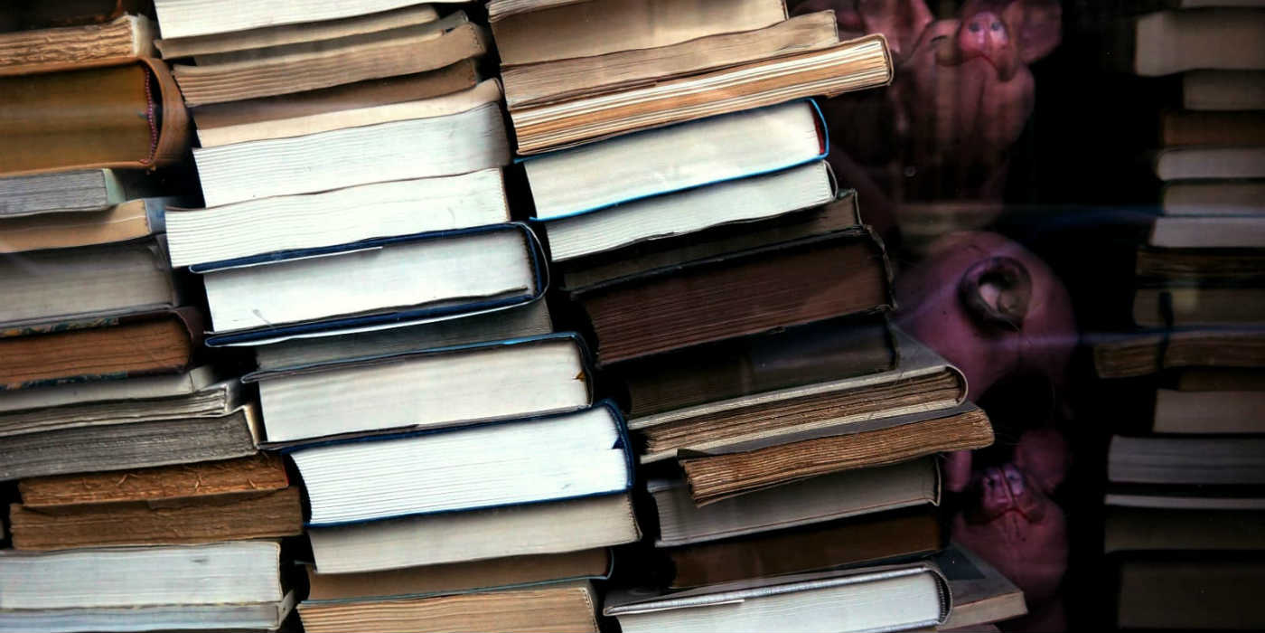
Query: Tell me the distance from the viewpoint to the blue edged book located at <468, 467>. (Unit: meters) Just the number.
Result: 0.566
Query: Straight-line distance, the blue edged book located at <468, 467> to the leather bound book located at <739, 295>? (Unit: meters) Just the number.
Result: 0.152
